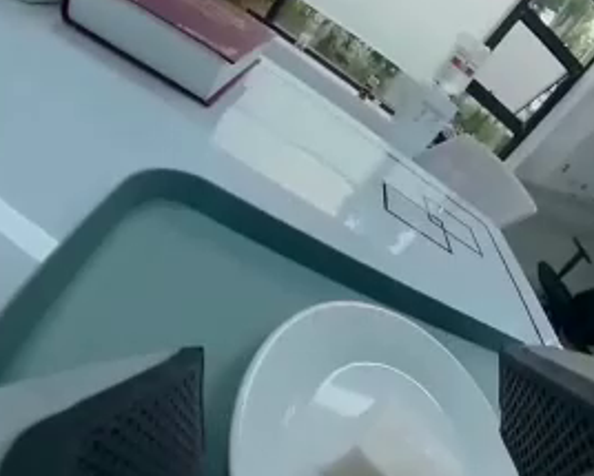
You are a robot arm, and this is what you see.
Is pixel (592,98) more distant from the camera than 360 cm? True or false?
false
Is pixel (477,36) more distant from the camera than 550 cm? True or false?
false
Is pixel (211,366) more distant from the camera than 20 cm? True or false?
false
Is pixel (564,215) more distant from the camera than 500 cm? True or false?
false
